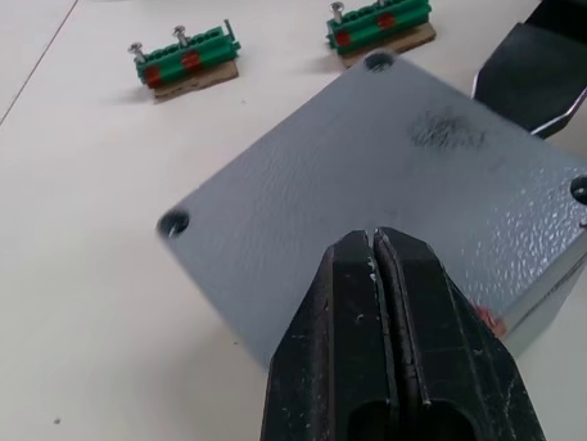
What's the spatial distance between the lid at <393, 176> and the spot at pixel <185, 235>?
=> 0.052 meters.
The spot at pixel <243, 184> and the spot at pixel <398, 248>: distance?
=> 0.051 meters.
Quick one: depth of the lid at <393, 176>?
=> 0.118 meters.
Has the spot at pixel <185, 235> got more than 0.05 meters of space between it and the camera? Reply YES or NO.
=> YES.
